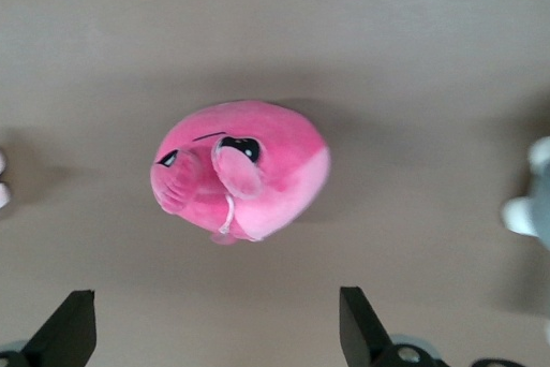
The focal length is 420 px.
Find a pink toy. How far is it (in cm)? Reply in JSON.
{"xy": [240, 166], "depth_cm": 33.0}
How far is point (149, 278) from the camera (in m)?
0.60
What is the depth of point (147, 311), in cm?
62.0
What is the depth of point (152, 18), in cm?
51.3
